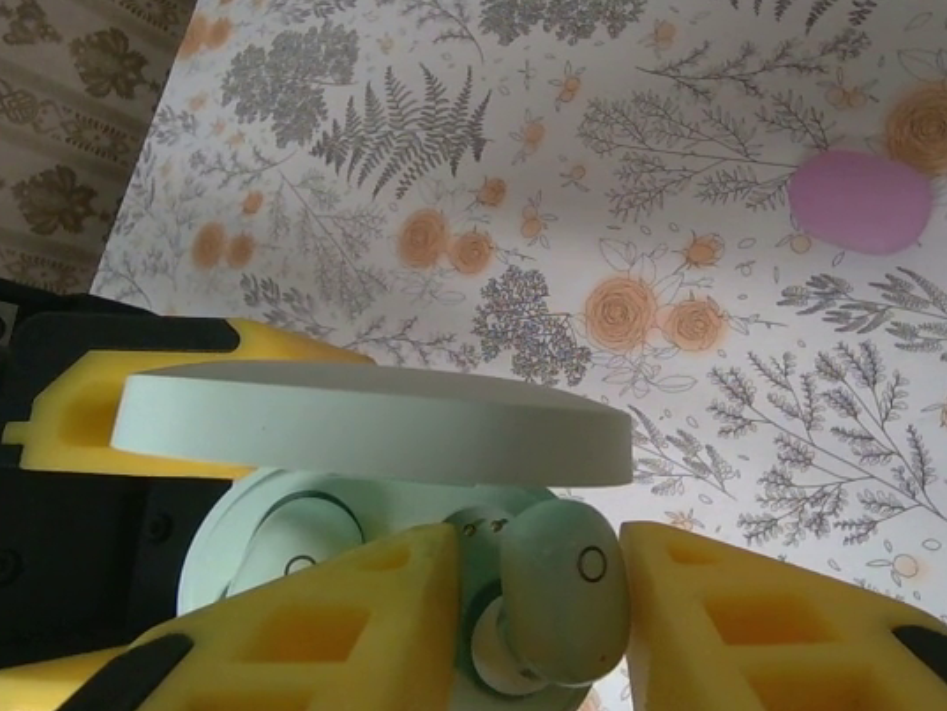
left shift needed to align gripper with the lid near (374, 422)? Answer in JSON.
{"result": true}
